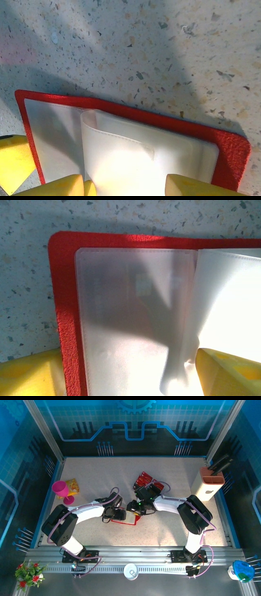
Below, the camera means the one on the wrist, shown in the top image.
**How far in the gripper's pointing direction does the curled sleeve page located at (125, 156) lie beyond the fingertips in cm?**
1.8

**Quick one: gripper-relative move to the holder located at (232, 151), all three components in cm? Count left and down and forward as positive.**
[-4.7, -2.3, -0.3]

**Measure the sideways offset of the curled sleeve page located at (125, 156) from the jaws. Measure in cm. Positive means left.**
-0.1

